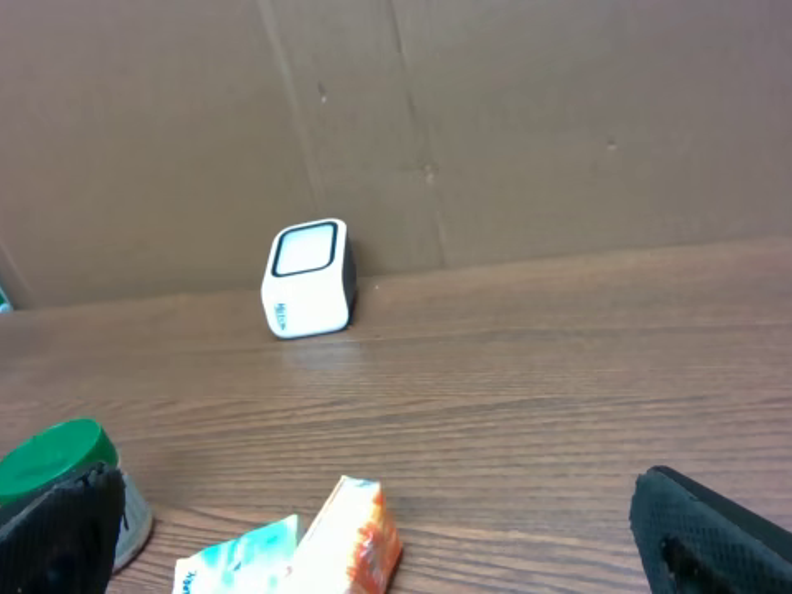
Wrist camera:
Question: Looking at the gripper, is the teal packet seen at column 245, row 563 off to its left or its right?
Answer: left

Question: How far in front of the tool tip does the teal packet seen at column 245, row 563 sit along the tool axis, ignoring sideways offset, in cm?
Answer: 12.5 centimetres

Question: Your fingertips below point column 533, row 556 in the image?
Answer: no

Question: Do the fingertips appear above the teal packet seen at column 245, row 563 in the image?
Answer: yes

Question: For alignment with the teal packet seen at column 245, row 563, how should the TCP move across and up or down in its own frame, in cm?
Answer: left by 7.3 centimetres, then down by 17.5 centimetres

